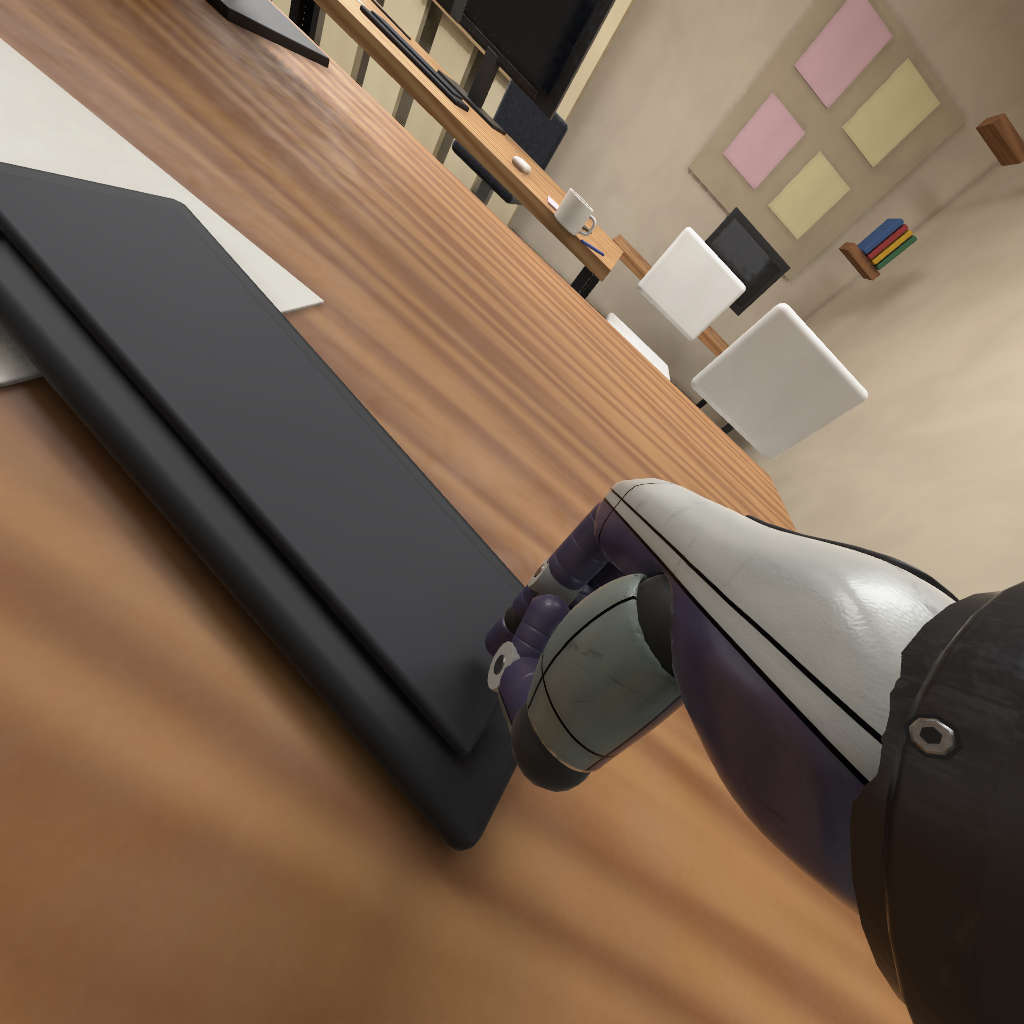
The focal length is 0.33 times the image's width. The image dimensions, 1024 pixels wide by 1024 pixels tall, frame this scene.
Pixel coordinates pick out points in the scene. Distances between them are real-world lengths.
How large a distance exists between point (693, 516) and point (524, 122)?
3.564 metres

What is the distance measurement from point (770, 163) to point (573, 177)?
1547 mm

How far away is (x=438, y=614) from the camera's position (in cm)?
17.7

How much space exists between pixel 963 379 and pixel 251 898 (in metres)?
3.041

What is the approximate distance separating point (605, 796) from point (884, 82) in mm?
4675

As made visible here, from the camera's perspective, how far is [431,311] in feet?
1.316

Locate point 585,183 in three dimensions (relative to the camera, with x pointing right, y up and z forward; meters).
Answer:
(0.651, 2.911, 3.370)

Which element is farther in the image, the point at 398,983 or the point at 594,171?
the point at 594,171

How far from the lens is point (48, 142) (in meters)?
0.228

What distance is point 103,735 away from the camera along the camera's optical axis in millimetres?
117

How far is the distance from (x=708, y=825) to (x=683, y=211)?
172.40 inches

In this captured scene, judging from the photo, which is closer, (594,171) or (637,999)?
(637,999)

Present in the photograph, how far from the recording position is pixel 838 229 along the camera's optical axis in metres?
3.098

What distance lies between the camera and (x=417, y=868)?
14.3 cm

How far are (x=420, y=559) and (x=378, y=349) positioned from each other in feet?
0.682

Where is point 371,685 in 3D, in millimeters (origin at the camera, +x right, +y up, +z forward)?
(-56, -69, 151)

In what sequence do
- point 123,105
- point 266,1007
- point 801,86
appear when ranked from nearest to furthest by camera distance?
1. point 266,1007
2. point 123,105
3. point 801,86

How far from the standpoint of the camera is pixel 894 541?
5.533ft

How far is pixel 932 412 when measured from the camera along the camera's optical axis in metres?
1.924

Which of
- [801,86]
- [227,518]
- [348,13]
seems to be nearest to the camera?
[227,518]

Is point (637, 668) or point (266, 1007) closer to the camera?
point (637, 668)

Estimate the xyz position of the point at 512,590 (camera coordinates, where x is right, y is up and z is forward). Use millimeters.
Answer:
(0, -44, 212)

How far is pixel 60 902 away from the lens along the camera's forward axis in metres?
0.098
